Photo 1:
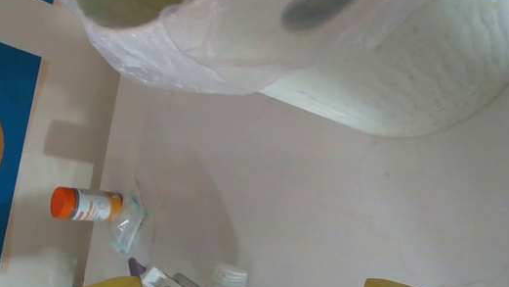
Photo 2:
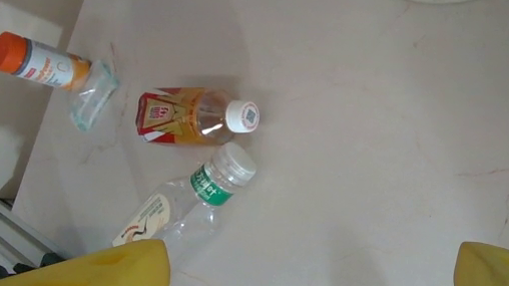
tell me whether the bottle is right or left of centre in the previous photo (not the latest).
Left.
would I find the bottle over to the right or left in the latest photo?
Left.
